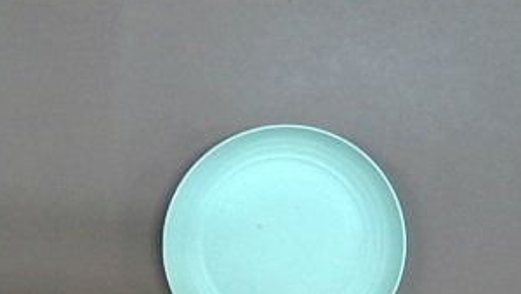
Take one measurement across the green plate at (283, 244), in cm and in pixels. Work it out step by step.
Real size ≈ 22.4 cm
Opposite edges: (162, 245), (405, 245)
Size in pixels = 405 − 162 = 243 px
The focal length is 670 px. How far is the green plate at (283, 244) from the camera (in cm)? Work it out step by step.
Depth = focal length × real size / size in pixels = 670 × 22.4 / 243 = 61.8 cm
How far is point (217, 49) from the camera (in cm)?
61.9
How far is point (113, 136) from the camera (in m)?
0.63
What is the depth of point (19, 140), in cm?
63.0
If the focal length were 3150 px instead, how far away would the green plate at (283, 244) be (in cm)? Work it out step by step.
Depth = focal length × real size / size in pixels = 3150 × 22.4 / 243 = 290.4 cm
